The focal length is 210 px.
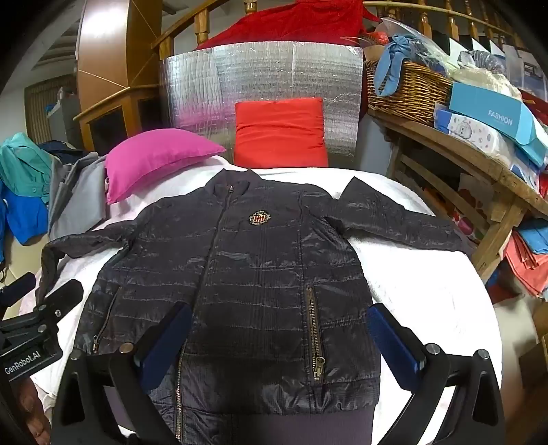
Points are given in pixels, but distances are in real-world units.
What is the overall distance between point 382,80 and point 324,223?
1.753 feet

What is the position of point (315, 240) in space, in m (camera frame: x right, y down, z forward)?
(0.068, 0.002, 0.367)

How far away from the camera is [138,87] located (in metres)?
0.611

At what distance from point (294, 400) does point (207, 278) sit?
0.730ft

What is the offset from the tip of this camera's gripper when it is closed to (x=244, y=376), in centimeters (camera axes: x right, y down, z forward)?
(-3.7, 12.1, 7.7)

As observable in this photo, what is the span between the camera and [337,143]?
0.945 m

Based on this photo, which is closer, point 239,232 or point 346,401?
point 346,401

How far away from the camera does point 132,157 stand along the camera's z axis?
488 mm

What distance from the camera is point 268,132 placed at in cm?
80.6

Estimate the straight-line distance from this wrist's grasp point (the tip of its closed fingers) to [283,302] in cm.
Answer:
16.7

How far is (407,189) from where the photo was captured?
62.4 cm

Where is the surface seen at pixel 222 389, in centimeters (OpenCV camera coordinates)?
(-6.1, 17.1, 19.3)

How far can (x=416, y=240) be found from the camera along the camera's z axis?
1.222 feet

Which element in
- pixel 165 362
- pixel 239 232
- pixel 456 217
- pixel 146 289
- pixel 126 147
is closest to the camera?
pixel 165 362

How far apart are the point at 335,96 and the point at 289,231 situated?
0.798 meters

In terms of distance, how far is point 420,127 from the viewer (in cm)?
48.4

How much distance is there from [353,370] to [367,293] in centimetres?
12.2

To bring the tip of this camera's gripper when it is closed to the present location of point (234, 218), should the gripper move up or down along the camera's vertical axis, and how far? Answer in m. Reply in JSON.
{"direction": "up", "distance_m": 0.082}

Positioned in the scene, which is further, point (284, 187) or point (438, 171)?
point (438, 171)

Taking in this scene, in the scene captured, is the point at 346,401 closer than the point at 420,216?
Yes

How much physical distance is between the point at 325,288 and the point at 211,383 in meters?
0.204

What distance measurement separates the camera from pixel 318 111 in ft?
2.669

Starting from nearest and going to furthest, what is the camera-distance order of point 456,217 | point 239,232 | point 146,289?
point 146,289, point 239,232, point 456,217

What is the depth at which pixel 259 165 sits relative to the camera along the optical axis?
79.1cm

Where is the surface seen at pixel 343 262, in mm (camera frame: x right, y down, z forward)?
(110, 37, 336)

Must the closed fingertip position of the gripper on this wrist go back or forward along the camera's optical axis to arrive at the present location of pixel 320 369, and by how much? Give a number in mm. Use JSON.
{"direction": "forward", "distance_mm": 79}

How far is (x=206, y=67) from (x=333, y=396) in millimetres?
1173
